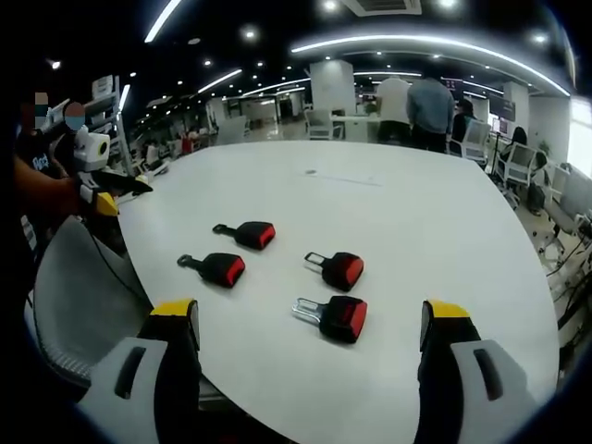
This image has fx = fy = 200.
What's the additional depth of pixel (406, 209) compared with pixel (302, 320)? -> 7.5 inches.
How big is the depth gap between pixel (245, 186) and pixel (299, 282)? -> 14.7 inches.
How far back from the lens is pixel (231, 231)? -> 15.2 inches.
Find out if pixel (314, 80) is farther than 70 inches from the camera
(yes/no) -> Yes.
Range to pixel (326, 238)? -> 13.9 inches.
